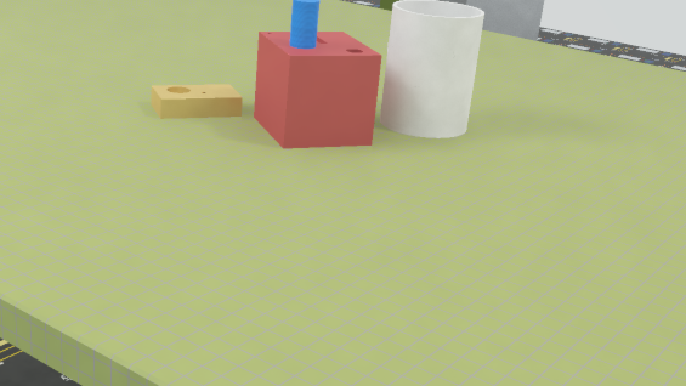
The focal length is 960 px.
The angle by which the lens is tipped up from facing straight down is 69°.
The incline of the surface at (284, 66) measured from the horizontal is 89°.
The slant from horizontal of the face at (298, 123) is 90°.
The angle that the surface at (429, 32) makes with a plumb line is 0°.
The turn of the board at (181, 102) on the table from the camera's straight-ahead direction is 66°.
